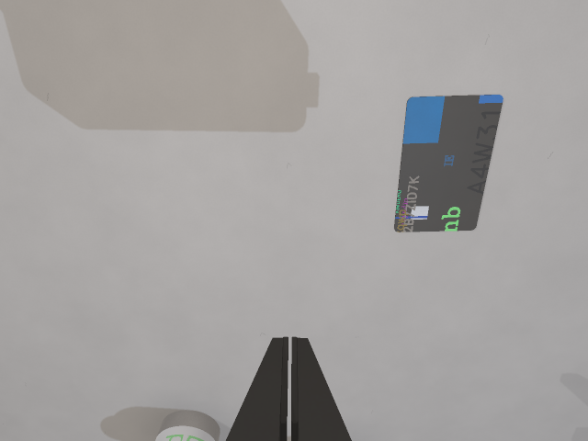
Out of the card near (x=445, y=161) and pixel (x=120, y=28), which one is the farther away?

the card near (x=445, y=161)

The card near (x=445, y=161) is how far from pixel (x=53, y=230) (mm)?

256 millimeters

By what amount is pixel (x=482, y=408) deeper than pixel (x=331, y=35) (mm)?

128 millimeters

